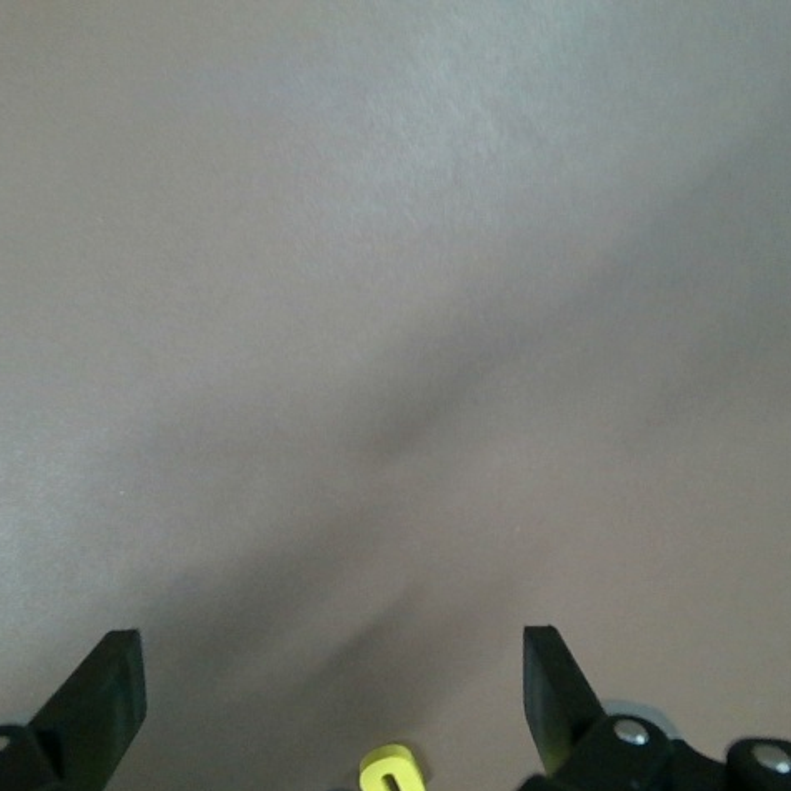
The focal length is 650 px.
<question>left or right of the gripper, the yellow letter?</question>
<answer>Right.</answer>
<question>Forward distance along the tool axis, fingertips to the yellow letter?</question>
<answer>Around 3.3 inches.</answer>
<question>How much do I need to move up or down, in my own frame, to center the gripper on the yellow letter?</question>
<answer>3.8 inches down.</answer>
